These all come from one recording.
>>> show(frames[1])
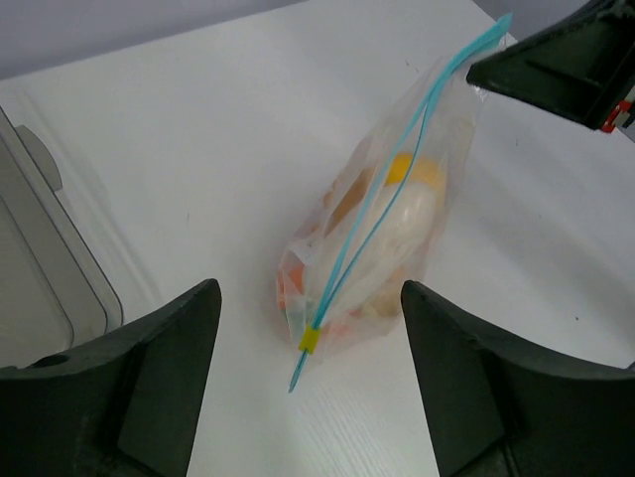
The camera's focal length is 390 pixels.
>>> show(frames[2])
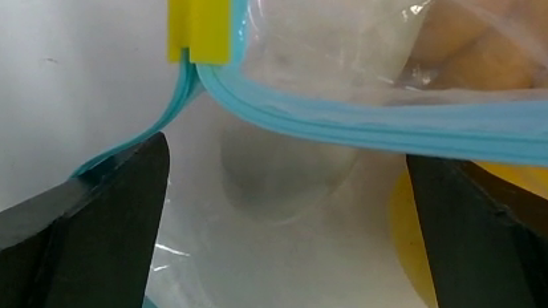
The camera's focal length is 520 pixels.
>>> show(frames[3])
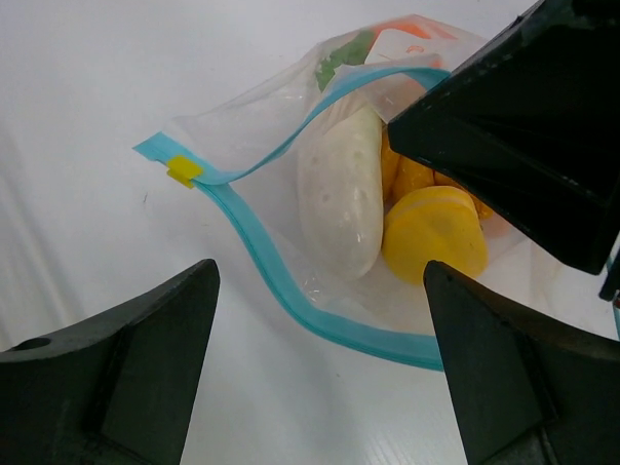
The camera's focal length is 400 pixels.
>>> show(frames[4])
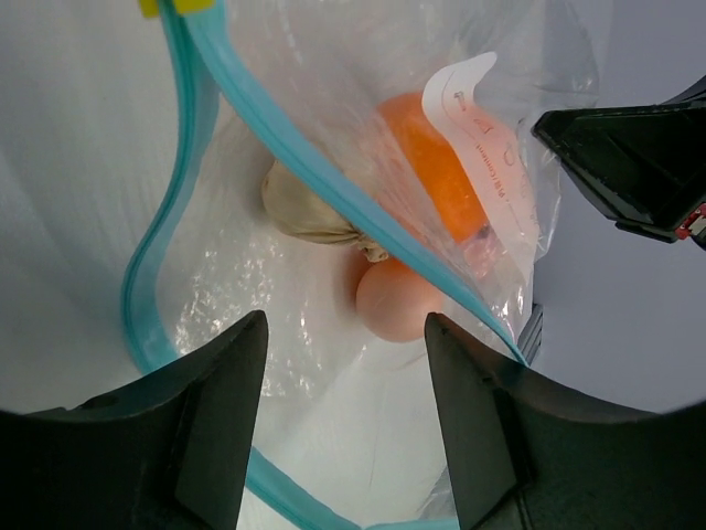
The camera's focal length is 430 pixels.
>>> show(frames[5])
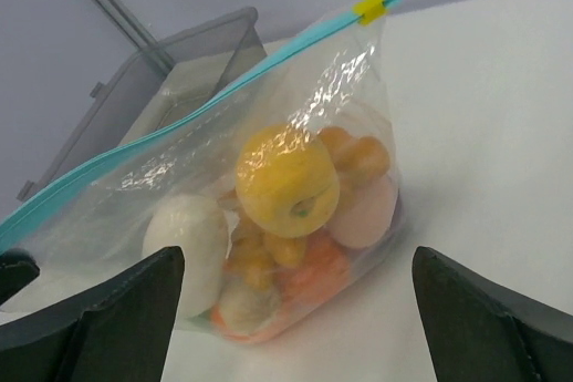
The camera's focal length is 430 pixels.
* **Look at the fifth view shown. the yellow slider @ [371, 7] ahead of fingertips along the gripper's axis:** 0.11 m.
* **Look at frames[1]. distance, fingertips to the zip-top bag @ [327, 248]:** 0.14 m.
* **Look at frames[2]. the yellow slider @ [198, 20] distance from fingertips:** 0.07 m.
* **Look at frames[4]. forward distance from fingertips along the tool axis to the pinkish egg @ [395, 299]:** 0.05 m.
